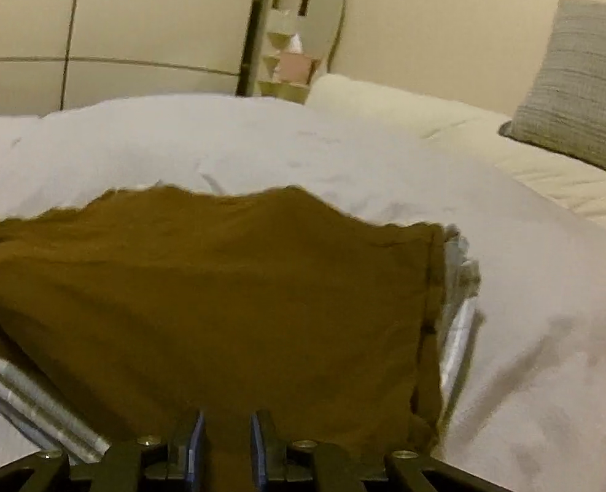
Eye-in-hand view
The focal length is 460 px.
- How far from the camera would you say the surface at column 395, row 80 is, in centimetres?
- Roughly 162.4 centimetres
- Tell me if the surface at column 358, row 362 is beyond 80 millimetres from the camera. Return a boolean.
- True
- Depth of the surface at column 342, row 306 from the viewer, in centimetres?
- Roughly 20.9 centimetres
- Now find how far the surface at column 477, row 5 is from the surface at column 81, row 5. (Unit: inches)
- Roughly 64.3 inches
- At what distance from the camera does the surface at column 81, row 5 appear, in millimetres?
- Roughly 1710 millimetres
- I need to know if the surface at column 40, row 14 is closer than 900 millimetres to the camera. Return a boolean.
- False
